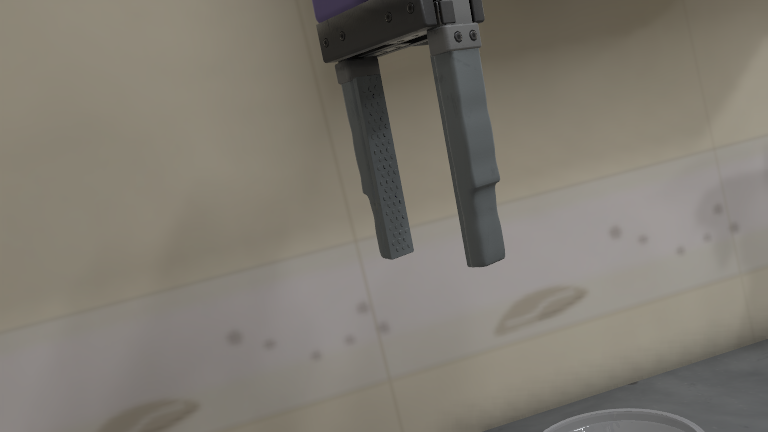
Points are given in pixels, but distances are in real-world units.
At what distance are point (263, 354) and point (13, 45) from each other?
357mm

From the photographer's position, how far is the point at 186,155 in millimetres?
569

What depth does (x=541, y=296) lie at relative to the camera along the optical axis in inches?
24.96

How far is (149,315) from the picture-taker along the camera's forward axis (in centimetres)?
56.4

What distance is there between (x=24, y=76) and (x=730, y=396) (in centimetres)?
70.7

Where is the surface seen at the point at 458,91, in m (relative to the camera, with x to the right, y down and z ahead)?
(0.032, -0.054, 0.266)

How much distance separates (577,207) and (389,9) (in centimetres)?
42.8

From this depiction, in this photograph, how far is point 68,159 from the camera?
550 mm

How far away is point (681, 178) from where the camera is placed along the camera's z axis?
2.170 feet

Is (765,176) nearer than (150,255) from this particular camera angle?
No

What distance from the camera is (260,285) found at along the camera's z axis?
582 millimetres

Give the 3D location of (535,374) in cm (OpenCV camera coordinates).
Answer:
(15.7, 16.4, 63.4)

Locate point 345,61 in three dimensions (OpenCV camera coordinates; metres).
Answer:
(-0.020, -0.081, 0.321)

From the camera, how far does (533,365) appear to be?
2.078ft

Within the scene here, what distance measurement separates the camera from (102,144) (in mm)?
555

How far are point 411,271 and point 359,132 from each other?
0.301m

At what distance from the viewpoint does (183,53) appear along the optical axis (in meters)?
0.567

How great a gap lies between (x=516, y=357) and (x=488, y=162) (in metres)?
0.401

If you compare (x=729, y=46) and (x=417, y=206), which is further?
(x=729, y=46)

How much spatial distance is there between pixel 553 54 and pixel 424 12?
41.6 centimetres

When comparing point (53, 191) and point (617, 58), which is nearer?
point (53, 191)
